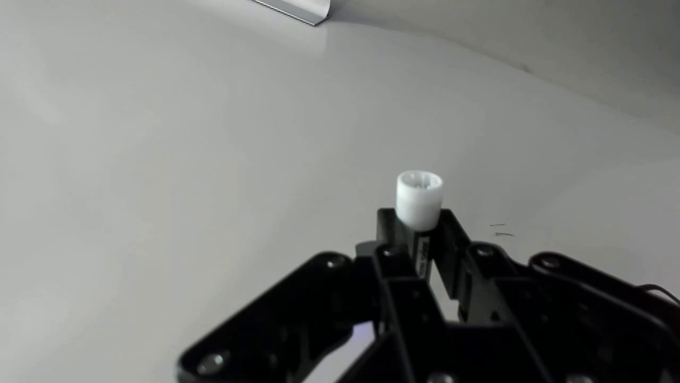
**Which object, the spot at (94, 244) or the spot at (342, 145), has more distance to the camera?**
spot at (342, 145)

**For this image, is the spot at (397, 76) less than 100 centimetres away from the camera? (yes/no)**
yes

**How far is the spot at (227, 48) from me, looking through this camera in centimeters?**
43.8

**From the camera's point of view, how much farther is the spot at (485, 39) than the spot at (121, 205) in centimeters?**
31.0

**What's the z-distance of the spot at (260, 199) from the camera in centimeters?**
29.7

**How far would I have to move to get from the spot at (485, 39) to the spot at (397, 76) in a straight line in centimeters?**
22.3

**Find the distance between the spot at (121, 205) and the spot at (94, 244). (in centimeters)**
3.4

